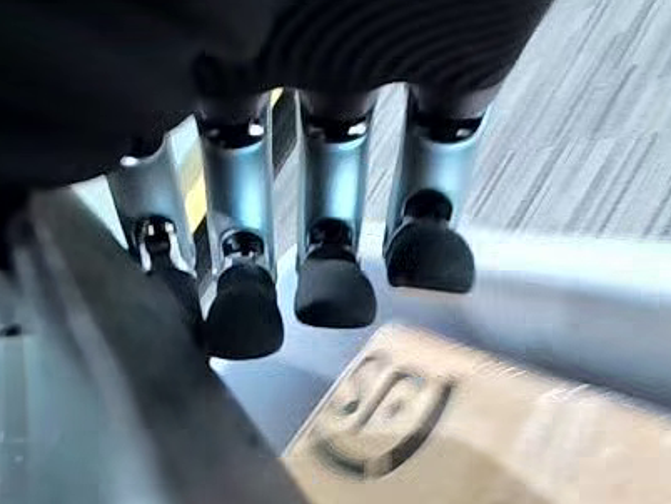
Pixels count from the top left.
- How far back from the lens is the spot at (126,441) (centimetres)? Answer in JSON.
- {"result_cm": 6.0}
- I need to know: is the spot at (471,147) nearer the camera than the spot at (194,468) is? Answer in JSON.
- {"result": false}
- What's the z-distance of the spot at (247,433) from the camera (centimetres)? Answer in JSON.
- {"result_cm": 8.4}
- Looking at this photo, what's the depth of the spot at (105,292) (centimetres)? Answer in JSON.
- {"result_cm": 7.5}
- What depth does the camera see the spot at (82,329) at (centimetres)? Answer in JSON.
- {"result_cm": 6.8}
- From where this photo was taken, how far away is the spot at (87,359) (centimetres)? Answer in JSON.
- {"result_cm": 6.6}
